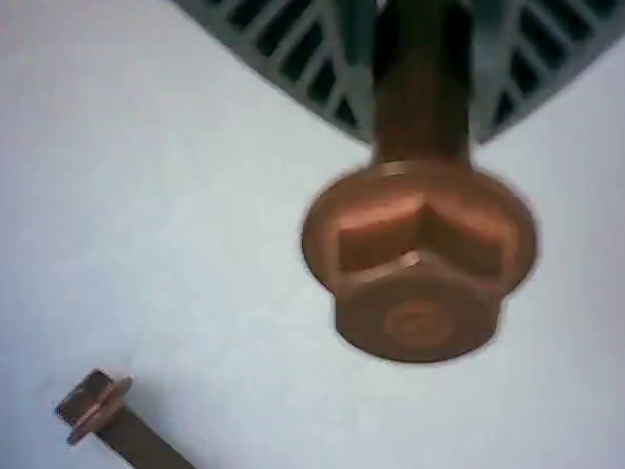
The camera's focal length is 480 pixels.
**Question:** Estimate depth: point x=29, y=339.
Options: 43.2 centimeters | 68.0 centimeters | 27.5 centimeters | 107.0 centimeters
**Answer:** 27.5 centimeters

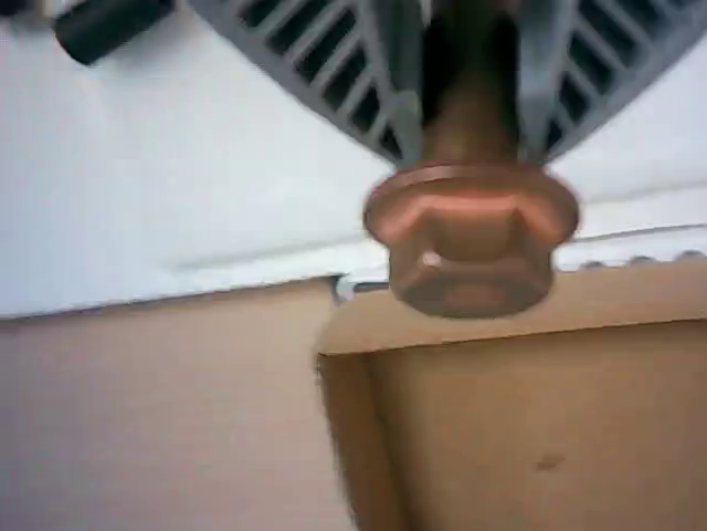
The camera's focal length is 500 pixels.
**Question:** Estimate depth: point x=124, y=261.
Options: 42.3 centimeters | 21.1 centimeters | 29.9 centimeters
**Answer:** 29.9 centimeters

